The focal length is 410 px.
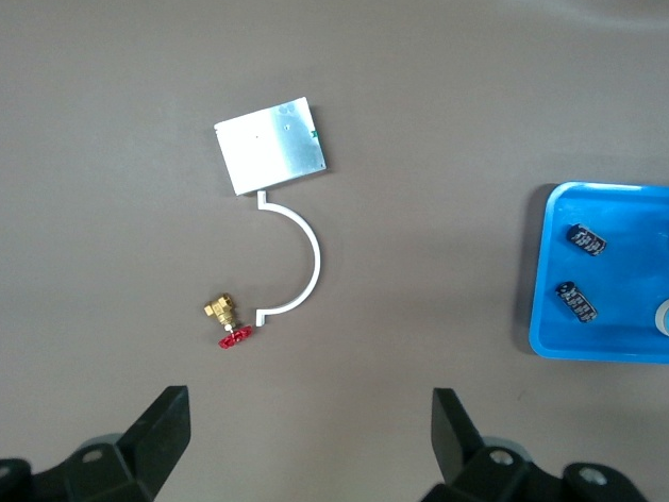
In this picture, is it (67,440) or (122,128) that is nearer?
(122,128)

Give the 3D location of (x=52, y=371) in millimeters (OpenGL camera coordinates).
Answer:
(-438, -187, -635)

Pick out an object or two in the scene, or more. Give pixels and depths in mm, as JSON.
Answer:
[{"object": "table", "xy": [312, 420], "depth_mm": 652}]

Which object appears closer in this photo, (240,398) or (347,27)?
(347,27)

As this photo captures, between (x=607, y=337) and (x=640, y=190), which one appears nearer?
(x=640, y=190)

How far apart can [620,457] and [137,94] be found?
0.941m

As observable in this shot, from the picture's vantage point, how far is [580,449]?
66.5 centimetres

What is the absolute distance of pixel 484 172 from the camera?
0.604 meters

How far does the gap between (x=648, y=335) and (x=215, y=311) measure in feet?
2.189

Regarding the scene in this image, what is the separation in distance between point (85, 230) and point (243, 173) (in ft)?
0.846

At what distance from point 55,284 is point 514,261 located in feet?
2.275

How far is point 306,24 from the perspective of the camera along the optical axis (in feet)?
1.884

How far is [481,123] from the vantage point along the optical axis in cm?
59.5

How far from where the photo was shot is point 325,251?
616 mm

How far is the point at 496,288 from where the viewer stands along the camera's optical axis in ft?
2.059

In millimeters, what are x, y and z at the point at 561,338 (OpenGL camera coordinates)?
(350, -136, -630)

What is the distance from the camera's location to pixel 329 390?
645 mm

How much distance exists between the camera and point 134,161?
1.952ft
